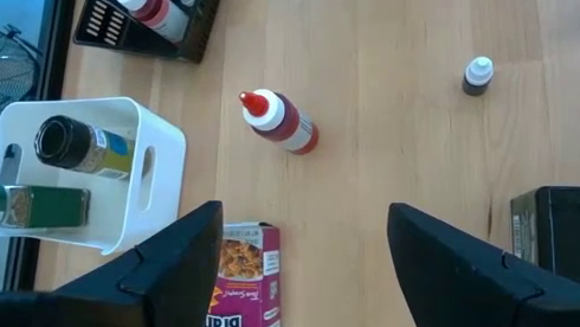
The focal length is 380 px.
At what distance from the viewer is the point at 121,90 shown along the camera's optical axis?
44.4cm

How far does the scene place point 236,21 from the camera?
0.40 meters

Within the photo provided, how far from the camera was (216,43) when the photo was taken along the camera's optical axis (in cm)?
40.8

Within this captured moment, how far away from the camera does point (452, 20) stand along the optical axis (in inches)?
12.97

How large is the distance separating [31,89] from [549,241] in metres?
1.88

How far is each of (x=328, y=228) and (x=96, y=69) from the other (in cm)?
35.0

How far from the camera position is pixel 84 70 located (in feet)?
1.54

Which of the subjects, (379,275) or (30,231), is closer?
(379,275)

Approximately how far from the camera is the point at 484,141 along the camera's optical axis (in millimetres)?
307

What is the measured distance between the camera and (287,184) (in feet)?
1.17

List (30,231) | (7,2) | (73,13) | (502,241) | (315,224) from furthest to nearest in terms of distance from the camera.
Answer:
(7,2), (73,13), (30,231), (315,224), (502,241)

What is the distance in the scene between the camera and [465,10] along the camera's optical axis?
327mm

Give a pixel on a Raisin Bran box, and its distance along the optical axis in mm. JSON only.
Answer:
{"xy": [240, 289], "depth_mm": 310}

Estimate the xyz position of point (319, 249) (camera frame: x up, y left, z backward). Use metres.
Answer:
(-0.074, -0.024, -0.336)

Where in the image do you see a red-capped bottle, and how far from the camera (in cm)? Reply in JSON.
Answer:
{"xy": [283, 123], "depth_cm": 27.9}

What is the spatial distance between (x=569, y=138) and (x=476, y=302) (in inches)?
11.07

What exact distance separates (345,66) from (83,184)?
12.73 inches

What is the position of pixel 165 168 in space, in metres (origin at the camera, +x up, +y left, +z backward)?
(-0.005, 0.120, -0.362)

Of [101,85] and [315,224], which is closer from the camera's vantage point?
[315,224]
